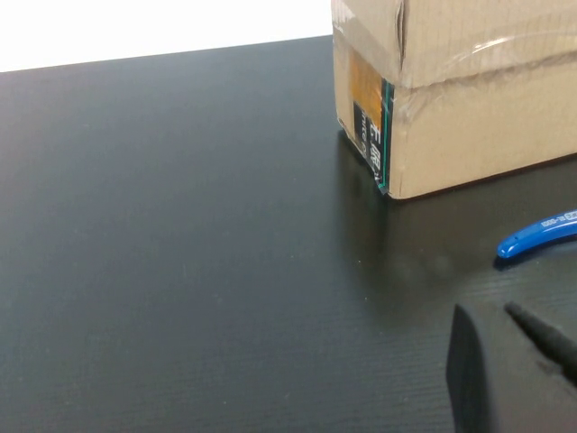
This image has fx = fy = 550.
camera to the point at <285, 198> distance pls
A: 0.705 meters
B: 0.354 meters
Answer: B
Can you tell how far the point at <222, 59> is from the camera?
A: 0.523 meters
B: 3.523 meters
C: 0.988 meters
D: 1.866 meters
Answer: A
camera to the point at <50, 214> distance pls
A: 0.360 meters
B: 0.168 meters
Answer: A
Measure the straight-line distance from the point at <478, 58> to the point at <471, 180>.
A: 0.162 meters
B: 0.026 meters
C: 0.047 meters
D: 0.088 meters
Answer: D
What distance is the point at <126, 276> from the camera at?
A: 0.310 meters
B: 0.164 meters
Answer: A
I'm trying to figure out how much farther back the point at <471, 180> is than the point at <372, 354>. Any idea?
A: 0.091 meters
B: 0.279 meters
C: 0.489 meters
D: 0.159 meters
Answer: A
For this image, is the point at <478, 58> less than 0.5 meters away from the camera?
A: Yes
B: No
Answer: A
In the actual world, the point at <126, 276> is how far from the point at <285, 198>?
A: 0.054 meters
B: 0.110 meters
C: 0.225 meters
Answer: B
